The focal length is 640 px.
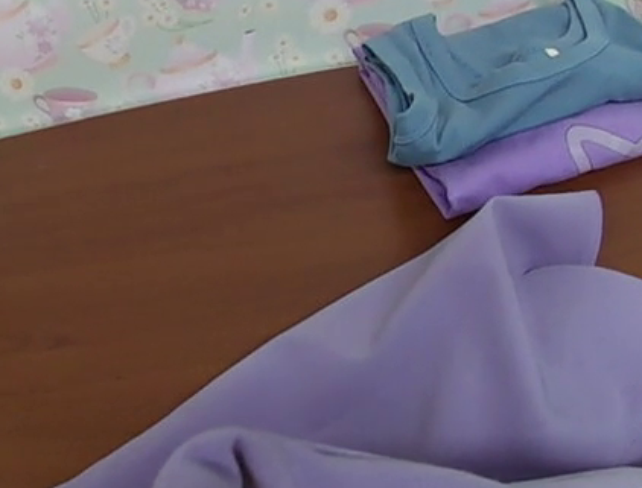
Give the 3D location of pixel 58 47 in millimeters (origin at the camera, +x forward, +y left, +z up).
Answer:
(553, 246, 186)

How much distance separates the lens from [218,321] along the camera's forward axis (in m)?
0.39

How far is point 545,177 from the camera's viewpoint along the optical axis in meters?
0.41

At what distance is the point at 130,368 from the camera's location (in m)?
0.37

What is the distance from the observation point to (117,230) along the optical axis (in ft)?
1.50

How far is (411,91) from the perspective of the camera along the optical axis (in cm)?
43.3

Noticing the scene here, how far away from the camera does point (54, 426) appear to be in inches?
13.58

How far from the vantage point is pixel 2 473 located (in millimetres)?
323

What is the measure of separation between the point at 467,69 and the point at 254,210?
19.4 centimetres

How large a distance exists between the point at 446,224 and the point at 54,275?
0.28 meters

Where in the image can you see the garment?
[536,400]

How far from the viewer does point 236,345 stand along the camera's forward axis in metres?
0.38

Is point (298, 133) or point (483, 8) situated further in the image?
point (483, 8)

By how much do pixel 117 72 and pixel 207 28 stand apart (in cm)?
9.9

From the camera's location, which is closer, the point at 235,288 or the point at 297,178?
the point at 235,288

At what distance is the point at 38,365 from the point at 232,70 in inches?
13.54

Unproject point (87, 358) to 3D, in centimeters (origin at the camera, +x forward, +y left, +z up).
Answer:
(37.9, 14.4, -7.3)

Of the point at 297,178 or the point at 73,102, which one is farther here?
the point at 73,102
